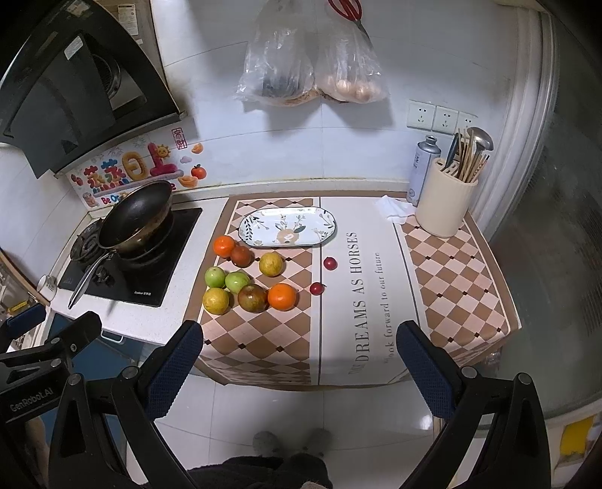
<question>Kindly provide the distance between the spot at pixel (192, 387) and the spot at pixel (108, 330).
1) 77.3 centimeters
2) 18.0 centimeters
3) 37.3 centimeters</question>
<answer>1</answer>
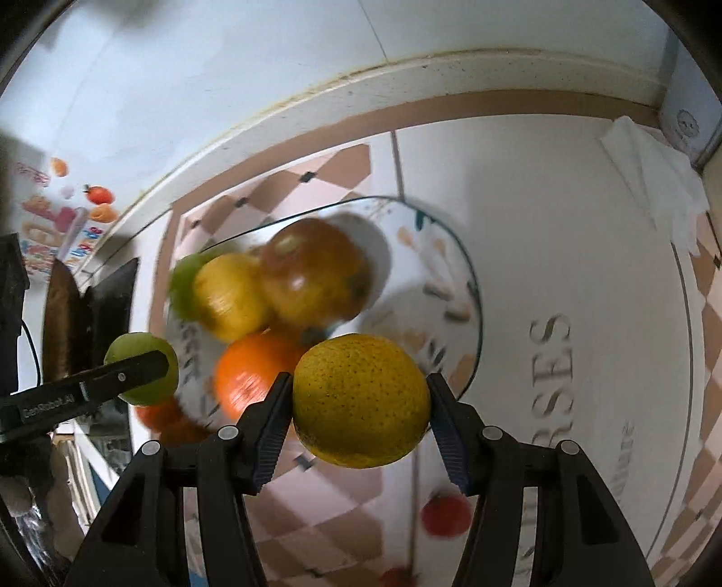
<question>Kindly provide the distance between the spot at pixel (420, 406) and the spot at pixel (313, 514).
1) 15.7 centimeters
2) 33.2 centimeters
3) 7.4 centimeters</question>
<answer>1</answer>
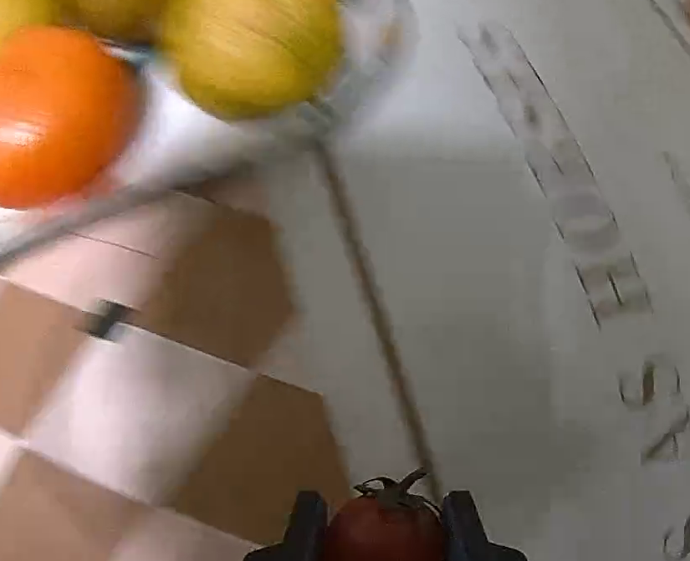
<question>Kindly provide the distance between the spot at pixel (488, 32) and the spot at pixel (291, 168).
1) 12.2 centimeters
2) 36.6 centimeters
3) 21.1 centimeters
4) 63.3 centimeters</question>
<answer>1</answer>
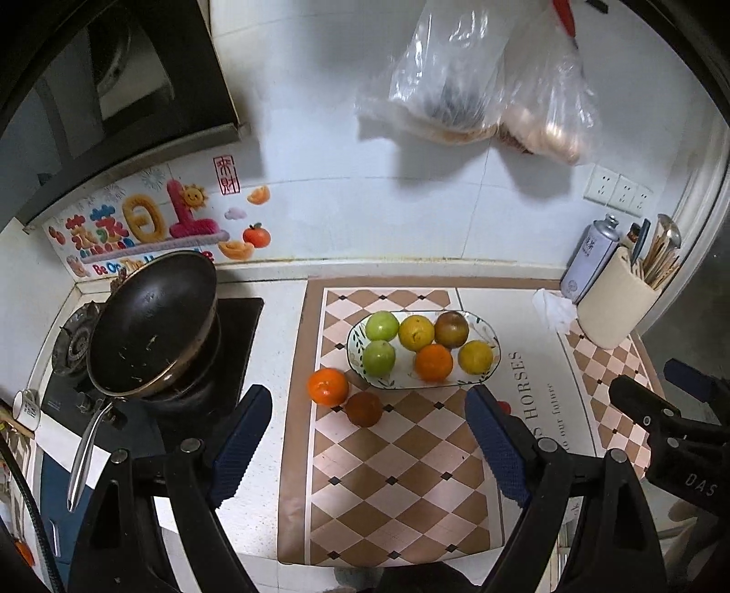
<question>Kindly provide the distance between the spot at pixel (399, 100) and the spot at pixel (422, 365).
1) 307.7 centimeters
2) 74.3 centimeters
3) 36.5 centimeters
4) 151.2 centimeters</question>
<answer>3</answer>
